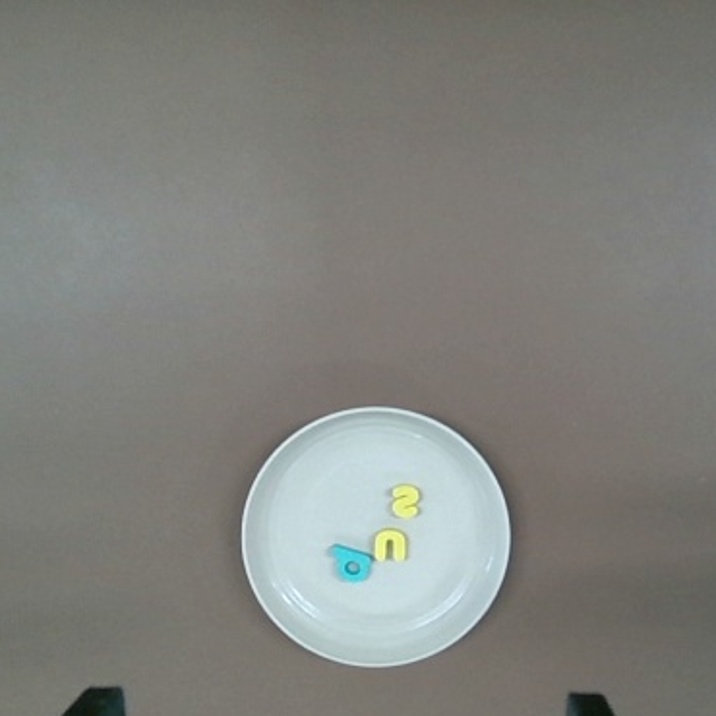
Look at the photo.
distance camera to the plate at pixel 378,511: 569 mm
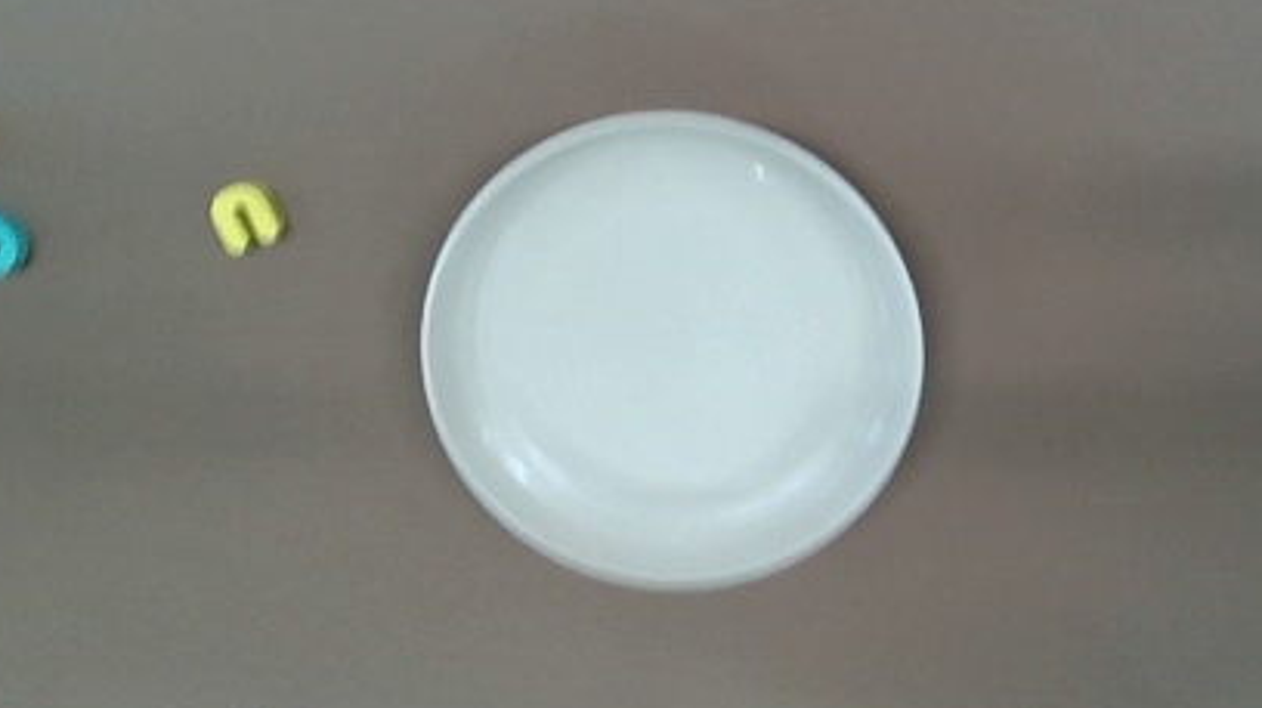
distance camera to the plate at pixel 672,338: 491 mm
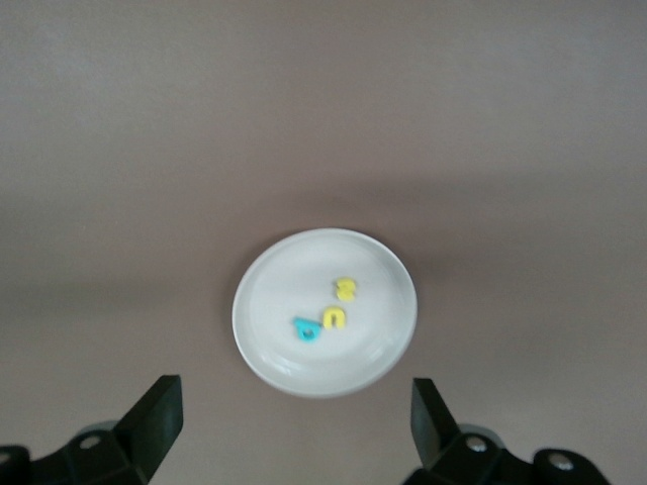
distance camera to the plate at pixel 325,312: 434 mm
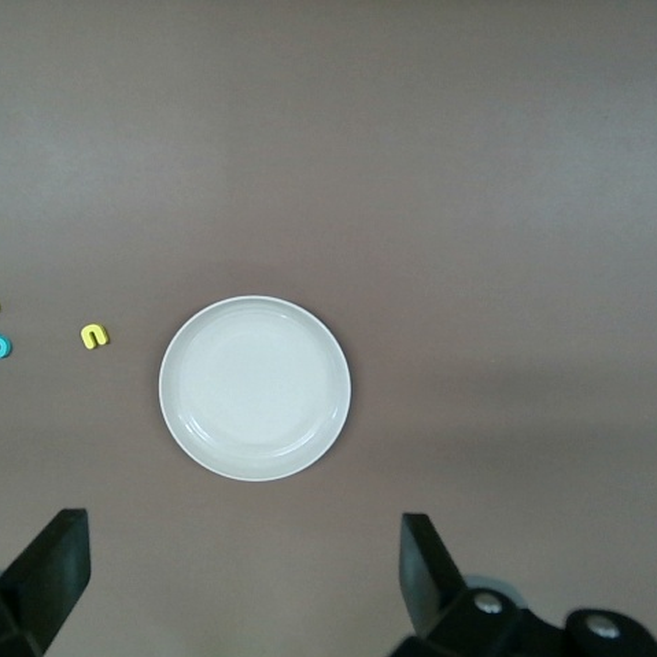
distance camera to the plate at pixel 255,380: 566 mm
